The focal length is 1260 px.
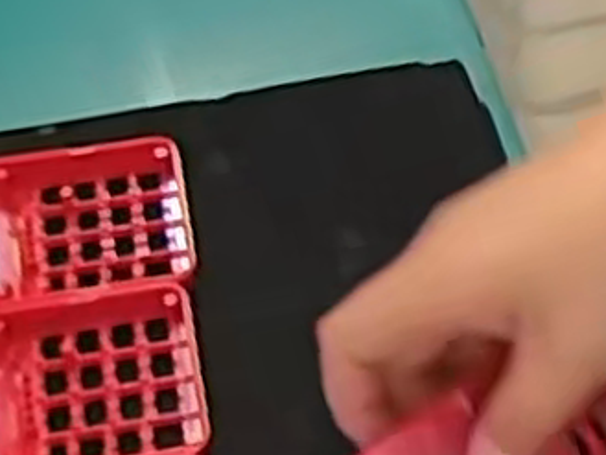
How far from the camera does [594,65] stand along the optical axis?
650 mm

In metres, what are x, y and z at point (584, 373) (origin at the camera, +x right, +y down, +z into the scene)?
(0.073, 0.038, 0.321)

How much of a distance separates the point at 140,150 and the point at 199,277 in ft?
0.184

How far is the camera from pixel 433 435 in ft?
1.163

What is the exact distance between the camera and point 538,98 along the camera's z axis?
660 millimetres

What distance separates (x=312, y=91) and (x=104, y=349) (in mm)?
134

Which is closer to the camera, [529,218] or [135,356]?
[529,218]

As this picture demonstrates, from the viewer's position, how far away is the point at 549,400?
32.7 centimetres

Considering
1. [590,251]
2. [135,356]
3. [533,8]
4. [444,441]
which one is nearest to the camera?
[590,251]

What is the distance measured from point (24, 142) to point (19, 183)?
27 millimetres

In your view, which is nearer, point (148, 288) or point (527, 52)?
point (148, 288)

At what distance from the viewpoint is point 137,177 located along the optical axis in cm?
45.3

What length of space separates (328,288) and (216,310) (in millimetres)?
39

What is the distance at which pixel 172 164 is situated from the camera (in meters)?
0.452

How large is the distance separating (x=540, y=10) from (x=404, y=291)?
12.56 inches

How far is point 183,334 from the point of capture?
1.358 ft

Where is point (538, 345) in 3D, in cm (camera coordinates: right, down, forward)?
(6.1, 3.0, 32.1)

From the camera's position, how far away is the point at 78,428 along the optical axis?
0.395 metres

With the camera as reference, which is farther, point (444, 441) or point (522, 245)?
point (444, 441)

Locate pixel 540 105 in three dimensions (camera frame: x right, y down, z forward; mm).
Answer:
(126, -65, 663)

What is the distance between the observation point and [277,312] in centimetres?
42.3

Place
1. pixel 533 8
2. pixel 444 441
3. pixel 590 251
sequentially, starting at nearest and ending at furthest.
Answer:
1. pixel 590 251
2. pixel 444 441
3. pixel 533 8
